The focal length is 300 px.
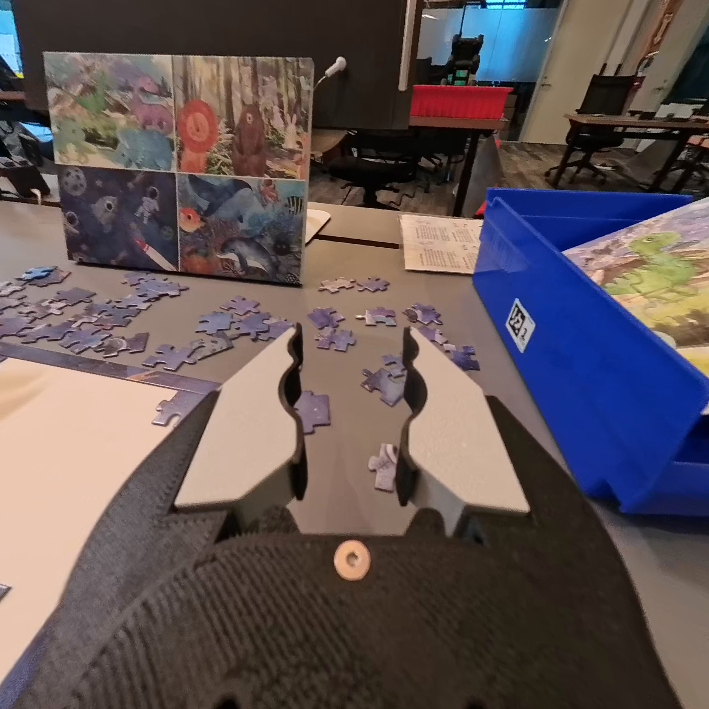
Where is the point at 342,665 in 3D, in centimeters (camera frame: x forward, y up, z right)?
(4.0, -4.1, -0.2)

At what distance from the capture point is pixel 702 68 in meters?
4.174

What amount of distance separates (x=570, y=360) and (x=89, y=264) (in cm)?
52.5

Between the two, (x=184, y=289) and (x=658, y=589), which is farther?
(x=184, y=289)

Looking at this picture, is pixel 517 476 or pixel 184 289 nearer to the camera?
pixel 517 476

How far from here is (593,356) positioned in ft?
0.541

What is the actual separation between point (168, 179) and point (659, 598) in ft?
1.709

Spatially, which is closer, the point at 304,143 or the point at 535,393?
the point at 535,393

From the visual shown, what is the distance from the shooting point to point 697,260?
24.5cm

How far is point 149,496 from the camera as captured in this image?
63 millimetres

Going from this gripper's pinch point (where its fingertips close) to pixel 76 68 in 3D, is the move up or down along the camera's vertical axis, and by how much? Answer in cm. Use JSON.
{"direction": "up", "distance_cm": 29.8}

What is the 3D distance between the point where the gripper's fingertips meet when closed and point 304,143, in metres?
0.269

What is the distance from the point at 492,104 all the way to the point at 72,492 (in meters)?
1.754

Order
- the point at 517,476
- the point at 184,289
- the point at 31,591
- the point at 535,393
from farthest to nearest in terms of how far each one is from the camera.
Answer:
1. the point at 184,289
2. the point at 535,393
3. the point at 31,591
4. the point at 517,476

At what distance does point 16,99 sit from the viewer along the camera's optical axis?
5.630 feet

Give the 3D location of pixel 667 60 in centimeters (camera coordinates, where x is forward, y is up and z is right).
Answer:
(437.8, 432.8, 461.1)

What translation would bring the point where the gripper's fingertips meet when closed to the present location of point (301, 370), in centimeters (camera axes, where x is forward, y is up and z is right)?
(10.0, -2.8, -4.5)

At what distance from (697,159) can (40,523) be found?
4830 millimetres

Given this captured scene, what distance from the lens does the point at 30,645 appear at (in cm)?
12.7

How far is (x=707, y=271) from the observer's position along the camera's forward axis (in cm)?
23.6

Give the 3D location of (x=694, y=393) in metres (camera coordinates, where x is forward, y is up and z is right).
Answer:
(0.112, -0.015, 0.129)

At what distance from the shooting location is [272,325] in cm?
29.8

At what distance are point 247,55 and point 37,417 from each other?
15.64 inches

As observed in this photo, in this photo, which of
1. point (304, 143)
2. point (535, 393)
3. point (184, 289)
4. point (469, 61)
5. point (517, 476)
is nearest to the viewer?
point (517, 476)

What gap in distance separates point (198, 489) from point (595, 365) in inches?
7.70

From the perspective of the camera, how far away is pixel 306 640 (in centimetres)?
4.2

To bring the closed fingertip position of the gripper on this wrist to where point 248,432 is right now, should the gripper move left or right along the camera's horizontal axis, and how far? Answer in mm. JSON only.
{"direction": "left", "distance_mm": 28}
